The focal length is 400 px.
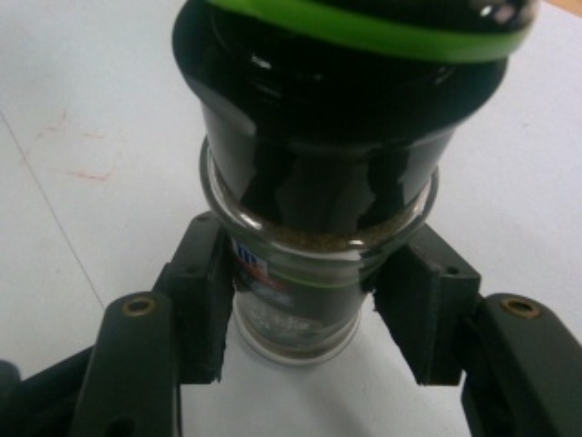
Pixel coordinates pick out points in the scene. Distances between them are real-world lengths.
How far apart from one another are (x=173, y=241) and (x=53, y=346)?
0.173 ft

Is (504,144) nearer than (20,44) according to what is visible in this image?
Yes

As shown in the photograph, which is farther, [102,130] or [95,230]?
[102,130]

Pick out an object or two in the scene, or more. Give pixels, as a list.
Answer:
- glass spice jar [297, 264]

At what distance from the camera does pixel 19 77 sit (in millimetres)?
195

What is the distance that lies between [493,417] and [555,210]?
0.130 metres

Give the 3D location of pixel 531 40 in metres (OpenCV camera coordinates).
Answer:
(0.133, -0.098, 0.225)

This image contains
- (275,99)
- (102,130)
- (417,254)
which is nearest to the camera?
(275,99)

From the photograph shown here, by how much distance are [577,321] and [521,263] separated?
0.025 metres

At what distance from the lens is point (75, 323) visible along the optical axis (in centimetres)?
12.9

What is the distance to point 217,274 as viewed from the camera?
7.6 centimetres

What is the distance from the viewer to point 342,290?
7.1 centimetres

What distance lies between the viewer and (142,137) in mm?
176

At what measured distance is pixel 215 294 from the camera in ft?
0.239

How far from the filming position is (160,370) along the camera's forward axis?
2.05 inches

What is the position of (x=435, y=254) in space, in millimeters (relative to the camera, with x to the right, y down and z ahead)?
(28, 7, 79)

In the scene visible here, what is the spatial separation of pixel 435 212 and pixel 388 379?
0.227ft

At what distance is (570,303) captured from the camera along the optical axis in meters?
0.142
